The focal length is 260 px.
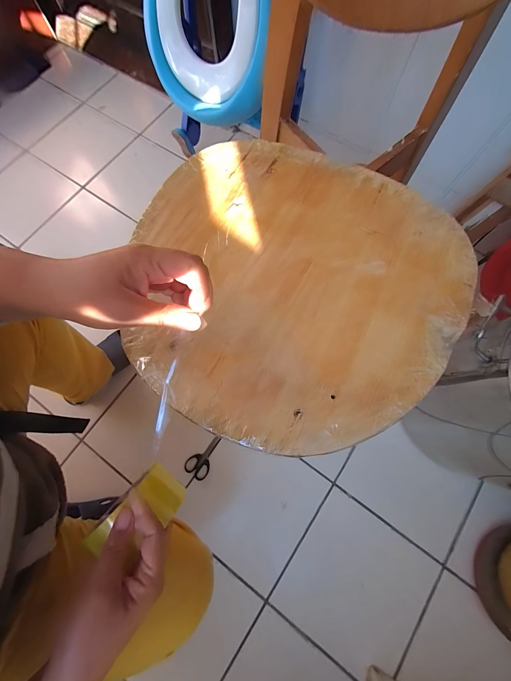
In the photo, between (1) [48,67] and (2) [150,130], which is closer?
(2) [150,130]

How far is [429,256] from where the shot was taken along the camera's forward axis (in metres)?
0.339

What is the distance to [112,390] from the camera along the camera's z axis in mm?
746

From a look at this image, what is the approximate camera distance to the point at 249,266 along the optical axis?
0.339 meters

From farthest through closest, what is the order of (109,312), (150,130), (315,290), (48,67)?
1. (48,67)
2. (150,130)
3. (315,290)
4. (109,312)

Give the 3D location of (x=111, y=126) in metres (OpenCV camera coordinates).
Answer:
(-0.606, -0.901, 1.079)

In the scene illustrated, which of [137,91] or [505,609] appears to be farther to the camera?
[137,91]

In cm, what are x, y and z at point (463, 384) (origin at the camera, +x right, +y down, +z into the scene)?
(44.1, 9.4, 54.3)

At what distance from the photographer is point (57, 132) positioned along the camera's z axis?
1129 millimetres

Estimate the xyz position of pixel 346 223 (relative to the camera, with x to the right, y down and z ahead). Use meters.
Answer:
(0.126, -0.162, 0.356)

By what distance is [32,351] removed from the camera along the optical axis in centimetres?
38.6

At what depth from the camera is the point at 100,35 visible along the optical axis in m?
1.179

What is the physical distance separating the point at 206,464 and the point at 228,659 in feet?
1.339

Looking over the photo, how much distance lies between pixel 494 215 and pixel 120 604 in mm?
880

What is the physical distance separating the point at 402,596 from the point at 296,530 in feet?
0.953

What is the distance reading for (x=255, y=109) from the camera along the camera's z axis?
23.81 inches

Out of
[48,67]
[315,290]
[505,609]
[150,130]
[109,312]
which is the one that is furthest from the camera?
[48,67]

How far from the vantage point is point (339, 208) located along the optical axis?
14.30 inches

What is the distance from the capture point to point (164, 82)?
26.73 inches

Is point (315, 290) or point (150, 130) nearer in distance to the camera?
point (315, 290)

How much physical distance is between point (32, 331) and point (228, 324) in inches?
11.72

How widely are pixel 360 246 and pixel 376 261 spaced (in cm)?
2.9

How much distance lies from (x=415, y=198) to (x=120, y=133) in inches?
50.20
